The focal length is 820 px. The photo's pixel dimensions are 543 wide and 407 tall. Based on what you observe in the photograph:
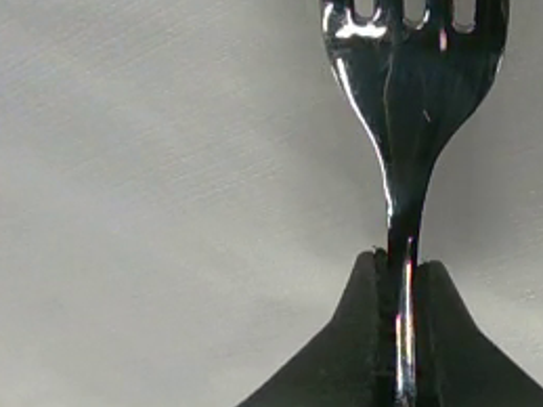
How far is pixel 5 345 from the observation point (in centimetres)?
23.8

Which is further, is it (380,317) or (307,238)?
(307,238)

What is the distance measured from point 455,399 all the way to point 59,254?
0.137 meters

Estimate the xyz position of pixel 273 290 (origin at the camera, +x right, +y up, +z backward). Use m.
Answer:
(0.001, -0.019, -0.180)

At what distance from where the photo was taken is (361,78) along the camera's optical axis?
0.399ft

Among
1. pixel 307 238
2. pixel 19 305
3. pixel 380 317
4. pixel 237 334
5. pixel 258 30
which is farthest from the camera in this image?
pixel 19 305

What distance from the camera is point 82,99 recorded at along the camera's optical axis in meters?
0.169

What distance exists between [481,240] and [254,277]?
5.3 centimetres

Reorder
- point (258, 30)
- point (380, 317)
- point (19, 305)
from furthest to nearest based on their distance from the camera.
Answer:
point (19, 305), point (258, 30), point (380, 317)

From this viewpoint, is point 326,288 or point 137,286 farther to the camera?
point 137,286

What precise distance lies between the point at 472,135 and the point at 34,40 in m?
0.085

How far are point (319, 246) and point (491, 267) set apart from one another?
35 mm

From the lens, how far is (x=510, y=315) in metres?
0.158

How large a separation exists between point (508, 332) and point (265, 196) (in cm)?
5.6

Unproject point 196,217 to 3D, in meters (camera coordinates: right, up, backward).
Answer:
(-0.015, -0.003, -0.176)

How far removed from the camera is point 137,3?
0.149 m

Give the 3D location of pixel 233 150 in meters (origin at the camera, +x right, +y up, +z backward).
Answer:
(-0.007, 0.010, -0.160)

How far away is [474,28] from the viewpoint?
11.6 centimetres

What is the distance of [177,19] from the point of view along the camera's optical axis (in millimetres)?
147

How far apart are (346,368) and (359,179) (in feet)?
0.205

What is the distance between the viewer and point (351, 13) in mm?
121

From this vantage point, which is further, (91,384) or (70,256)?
(91,384)

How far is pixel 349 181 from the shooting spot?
153mm
